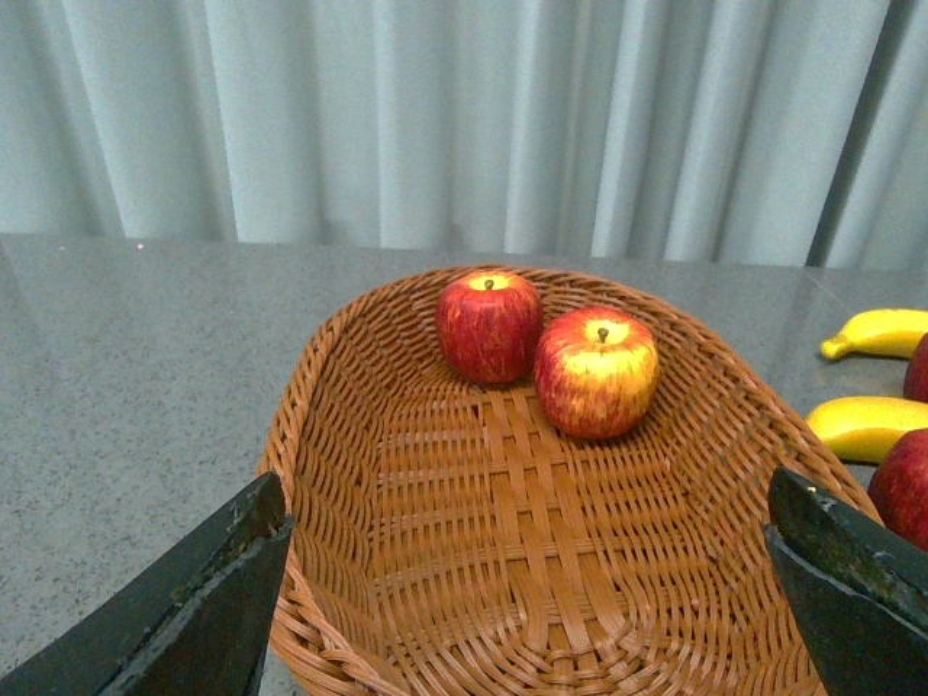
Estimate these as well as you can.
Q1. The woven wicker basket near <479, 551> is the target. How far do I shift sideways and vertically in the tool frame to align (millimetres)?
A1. 1 millimetre to the left; 141 millimetres down.

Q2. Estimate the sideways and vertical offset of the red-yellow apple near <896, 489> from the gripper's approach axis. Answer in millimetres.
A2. Move the gripper 191 millimetres right and 116 millimetres down.

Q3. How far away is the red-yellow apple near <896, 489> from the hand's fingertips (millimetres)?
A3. 253 millimetres.

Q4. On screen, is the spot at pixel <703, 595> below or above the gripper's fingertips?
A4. In the photo, the spot at pixel <703, 595> is below the gripper's fingertips.

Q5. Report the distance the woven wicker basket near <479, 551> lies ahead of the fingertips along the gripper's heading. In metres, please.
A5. 0.108 metres.

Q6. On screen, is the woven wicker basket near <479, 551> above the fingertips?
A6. No.

